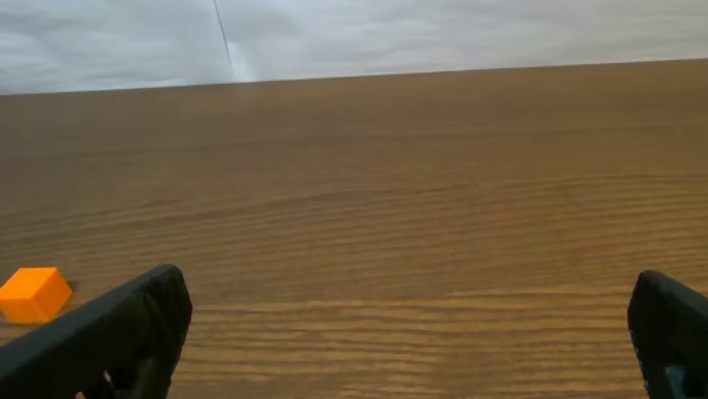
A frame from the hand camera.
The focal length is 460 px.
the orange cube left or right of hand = left
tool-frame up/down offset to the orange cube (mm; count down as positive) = 148
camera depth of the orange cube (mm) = 295
